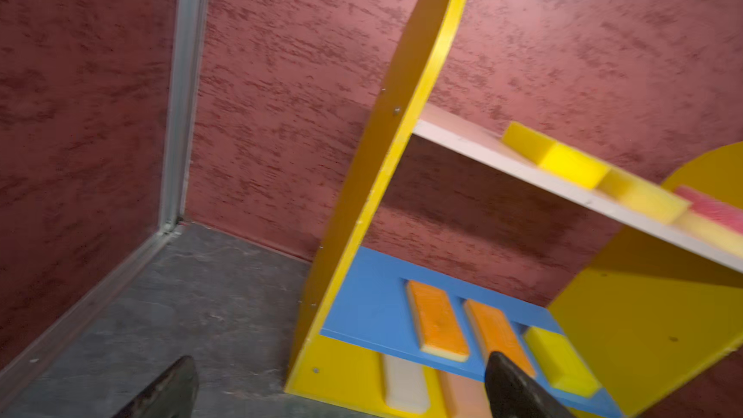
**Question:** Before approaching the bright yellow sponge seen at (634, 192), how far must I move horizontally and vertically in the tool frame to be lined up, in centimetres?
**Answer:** Right: 30.3 cm; down: 3.5 cm

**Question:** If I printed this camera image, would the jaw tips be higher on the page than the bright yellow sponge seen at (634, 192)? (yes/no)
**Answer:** No

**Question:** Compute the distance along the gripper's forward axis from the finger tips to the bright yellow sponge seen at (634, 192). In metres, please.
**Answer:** 0.205 m

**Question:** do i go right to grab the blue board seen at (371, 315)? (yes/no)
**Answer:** Yes

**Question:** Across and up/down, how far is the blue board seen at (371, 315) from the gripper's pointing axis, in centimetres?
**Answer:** Right: 4.7 cm; down: 23.5 cm

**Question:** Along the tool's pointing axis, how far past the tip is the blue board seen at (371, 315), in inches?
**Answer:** 9.6 in

